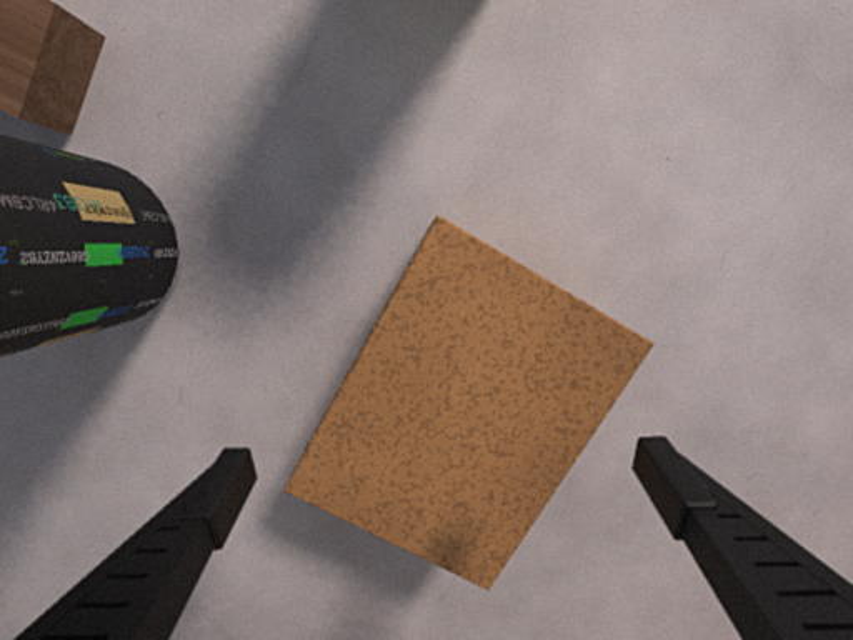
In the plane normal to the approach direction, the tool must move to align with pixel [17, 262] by 10.2 centimetres to the left and 3.5 centimetres up.
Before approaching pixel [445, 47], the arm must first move 0.3 centimetres to the right and 9.4 centimetres up.
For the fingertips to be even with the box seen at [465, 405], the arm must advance 4.7 centimetres.
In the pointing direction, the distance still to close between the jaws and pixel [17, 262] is 2.7 centimetres.
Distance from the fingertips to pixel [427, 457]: 5.7 centimetres.
